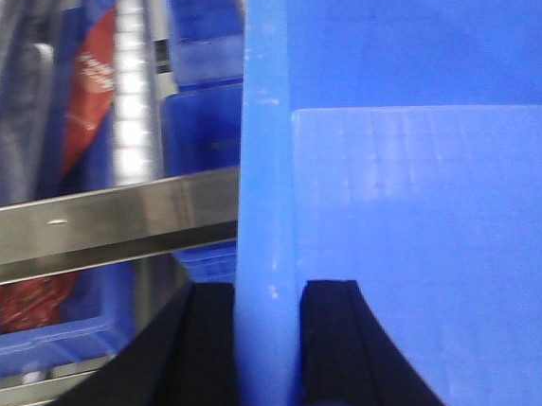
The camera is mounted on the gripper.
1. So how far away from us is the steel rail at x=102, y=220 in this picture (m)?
0.387 m
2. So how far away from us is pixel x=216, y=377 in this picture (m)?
0.085 m
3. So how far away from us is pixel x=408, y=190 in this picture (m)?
0.308 m
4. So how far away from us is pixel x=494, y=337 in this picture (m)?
0.270 m
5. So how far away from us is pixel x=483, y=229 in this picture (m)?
0.294 m
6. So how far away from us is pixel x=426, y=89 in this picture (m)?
0.319 m
